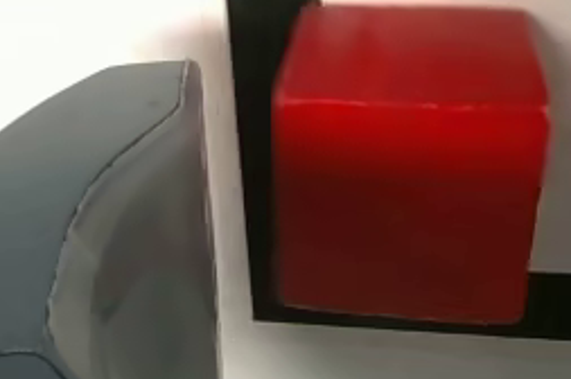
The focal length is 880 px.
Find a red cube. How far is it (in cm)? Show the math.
Position in the image: (411, 111)
Opposite edges: (274, 157), (542, 169)
Span in the image = sqrt((542 - 274)^2 + (169 - 157)^2) = 268 px
Real span: about 3.8 cm
Depth = focal length * real span / span in the image = 880 * 3.8 / 268 = 12.5 cm
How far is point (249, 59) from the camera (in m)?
0.174
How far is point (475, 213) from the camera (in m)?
0.130
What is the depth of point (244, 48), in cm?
17.3
